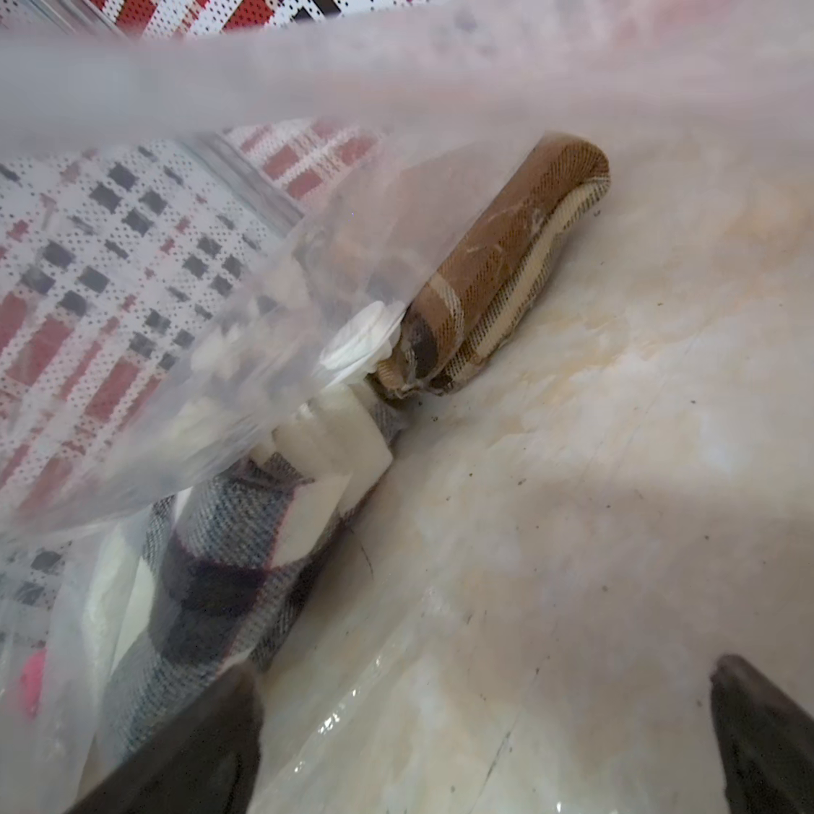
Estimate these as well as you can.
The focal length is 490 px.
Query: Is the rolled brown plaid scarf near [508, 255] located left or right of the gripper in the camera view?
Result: right
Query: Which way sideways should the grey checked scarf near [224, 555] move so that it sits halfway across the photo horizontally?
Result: right
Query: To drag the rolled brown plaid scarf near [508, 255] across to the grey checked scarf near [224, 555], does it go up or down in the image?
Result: down
